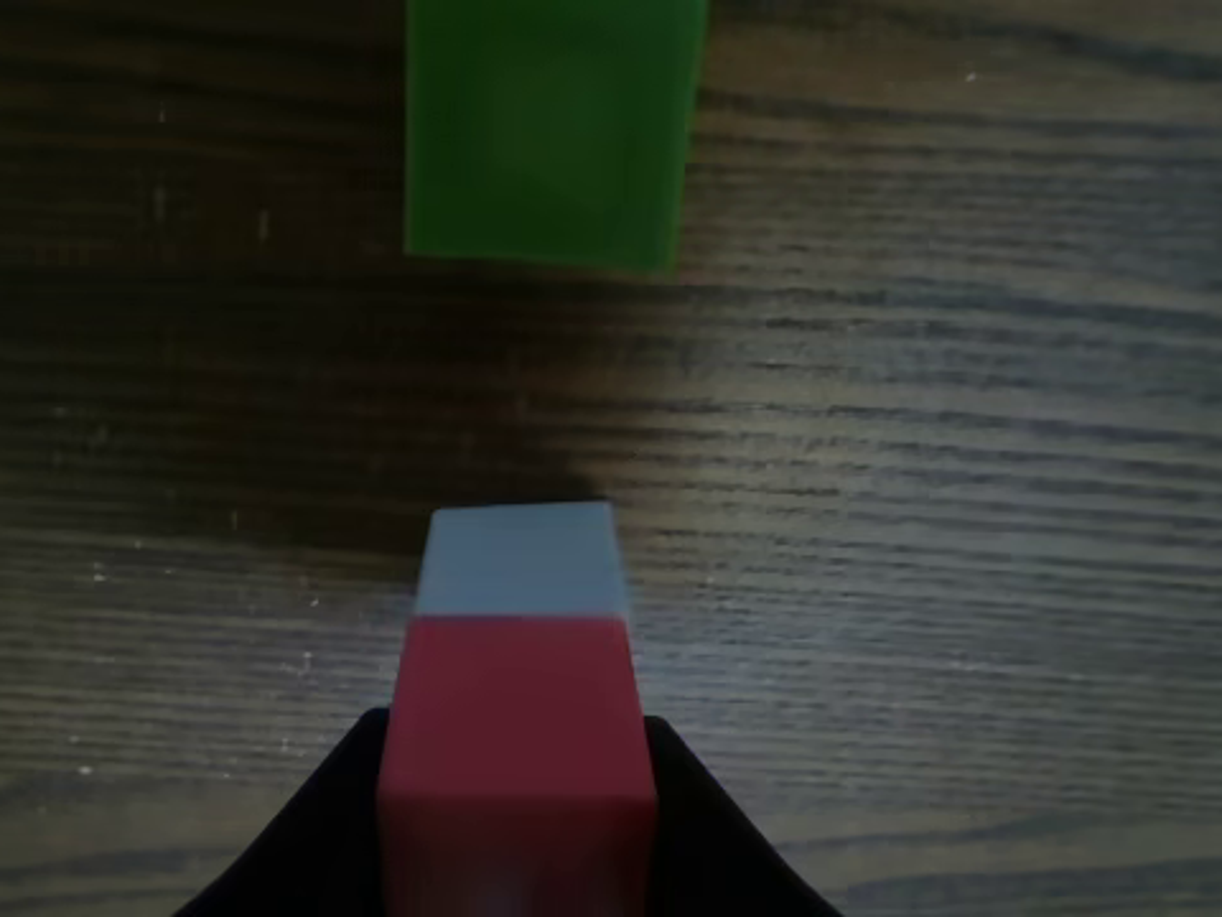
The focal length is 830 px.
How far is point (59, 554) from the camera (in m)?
0.12
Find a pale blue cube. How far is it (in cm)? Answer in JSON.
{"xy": [518, 561], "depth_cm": 10.8}
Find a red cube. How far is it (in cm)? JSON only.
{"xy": [515, 739], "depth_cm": 7.9}
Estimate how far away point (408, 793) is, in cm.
7.4
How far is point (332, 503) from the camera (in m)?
0.12
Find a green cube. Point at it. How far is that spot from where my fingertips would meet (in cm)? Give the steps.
Where the fingertips would meet: pixel (505, 766), depth ≈ 9.6 cm
Green cube: pixel (548, 128), depth ≈ 7.2 cm
Forward = object depth - fingertip depth = 7.2 - 9.6 = -2.4 cm
Right of the fingertips ≈ 0.4 cm
Down from the fingertips ≈ -6.5 cm
Total distance = √(forward² + right² + down²) = √((-2.4)² + 0.4² + (-6.5)²) = 6.9 cm
